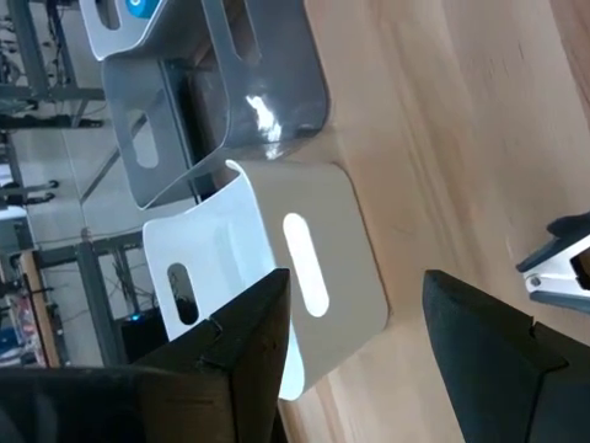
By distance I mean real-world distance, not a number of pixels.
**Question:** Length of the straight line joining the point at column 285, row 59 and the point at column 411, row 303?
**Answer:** Close to 169 millimeters.

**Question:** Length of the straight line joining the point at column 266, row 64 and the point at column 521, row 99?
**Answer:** Close to 138 millimeters.

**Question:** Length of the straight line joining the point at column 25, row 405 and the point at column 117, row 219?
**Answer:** Close to 3926 millimeters.

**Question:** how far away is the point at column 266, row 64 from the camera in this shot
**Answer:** Maybe 233 millimeters.

